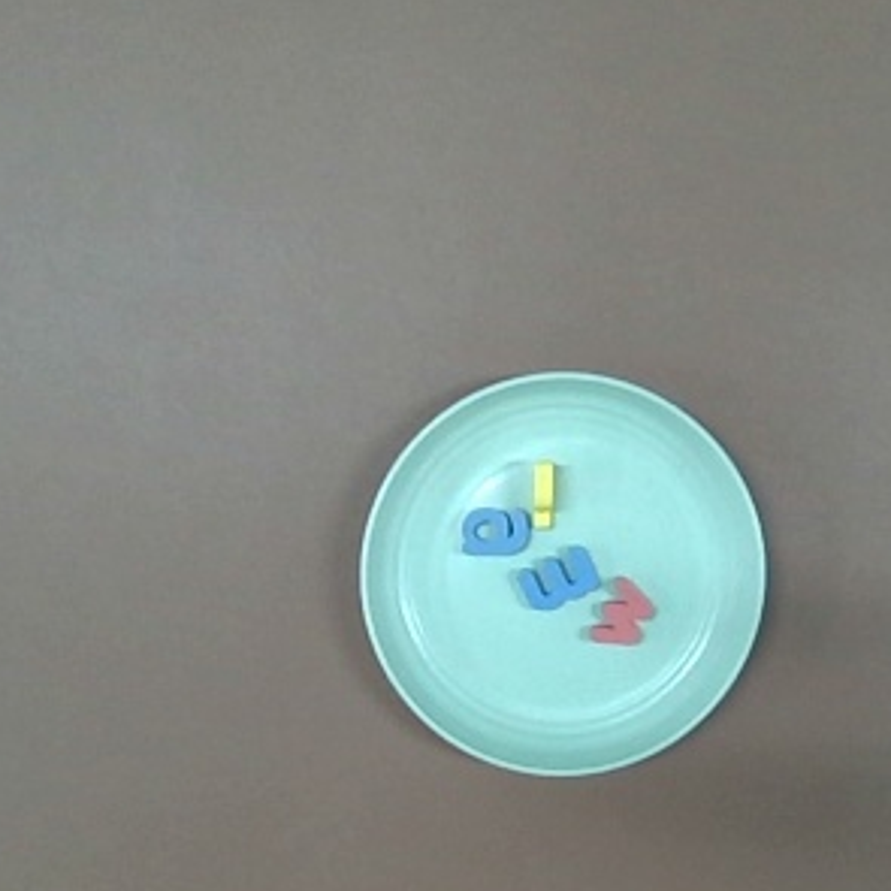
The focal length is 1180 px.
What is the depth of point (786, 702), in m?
0.618
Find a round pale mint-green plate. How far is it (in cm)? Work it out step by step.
Pixel: (514, 684)
Edge pixels: (385, 663), (744, 483)
Span in pixels = √((744 − 385)² + (663 − 483)²) = 402 px
Real span ≈ 19.9 cm
Distance from the camera = focal length × real span / span in pixels = 1180 × 19.9 / 402 = 58.4 cm
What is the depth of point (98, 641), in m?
0.600
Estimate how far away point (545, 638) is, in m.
0.601
